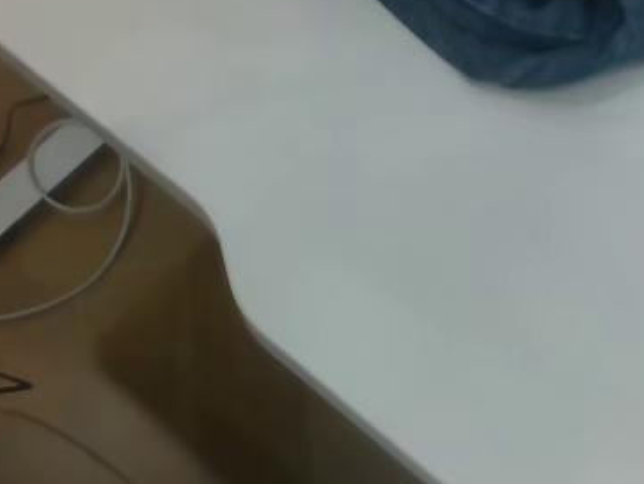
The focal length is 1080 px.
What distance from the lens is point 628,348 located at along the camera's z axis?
397 millimetres

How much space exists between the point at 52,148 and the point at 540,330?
4.072 feet

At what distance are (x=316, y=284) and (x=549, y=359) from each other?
3.67 inches

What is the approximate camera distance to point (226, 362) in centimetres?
137.4

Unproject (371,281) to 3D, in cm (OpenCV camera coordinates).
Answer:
(1.9, 1.5, 41.8)

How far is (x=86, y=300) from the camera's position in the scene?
1443 millimetres

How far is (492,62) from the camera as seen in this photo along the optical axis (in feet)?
1.380

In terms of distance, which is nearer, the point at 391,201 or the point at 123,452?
the point at 391,201

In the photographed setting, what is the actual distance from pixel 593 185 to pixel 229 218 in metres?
0.144

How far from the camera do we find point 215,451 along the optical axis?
1.324 m

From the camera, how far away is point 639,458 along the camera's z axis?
0.379 m

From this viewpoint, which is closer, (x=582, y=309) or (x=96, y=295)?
(x=582, y=309)

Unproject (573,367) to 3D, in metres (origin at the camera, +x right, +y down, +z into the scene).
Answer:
(0.093, 0.047, 0.396)

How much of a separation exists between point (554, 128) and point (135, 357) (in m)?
1.038

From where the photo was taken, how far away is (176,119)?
458 mm

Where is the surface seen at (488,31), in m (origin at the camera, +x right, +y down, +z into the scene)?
(0.062, -0.079, 0.410)

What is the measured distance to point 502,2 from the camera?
0.400m

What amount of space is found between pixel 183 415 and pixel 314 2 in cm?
95.2

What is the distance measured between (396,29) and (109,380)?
101.2 cm

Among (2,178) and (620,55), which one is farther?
(2,178)

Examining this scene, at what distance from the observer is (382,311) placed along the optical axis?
412 millimetres
